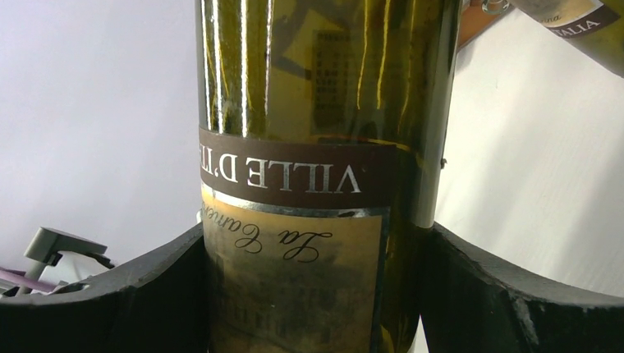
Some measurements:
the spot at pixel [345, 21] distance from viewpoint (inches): 2.9
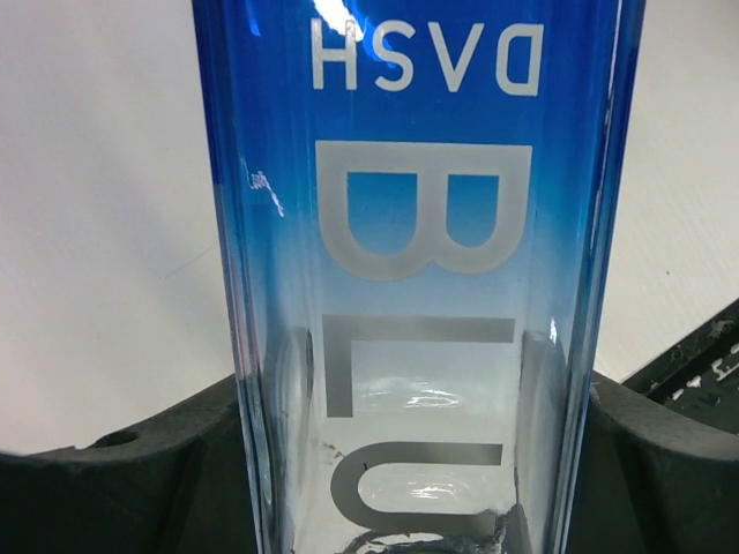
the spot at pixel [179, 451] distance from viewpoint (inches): 2.7
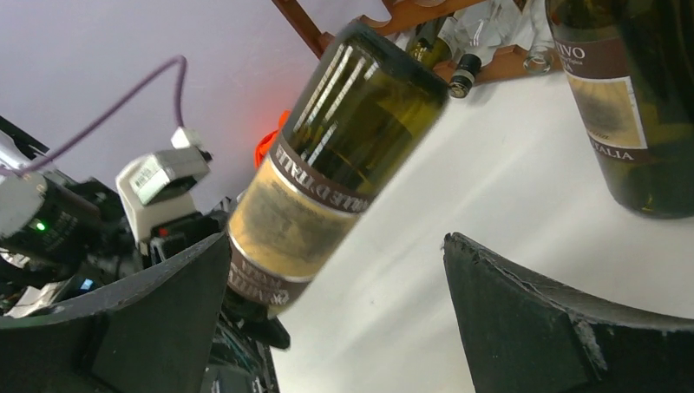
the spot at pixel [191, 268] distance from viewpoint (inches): 4.2
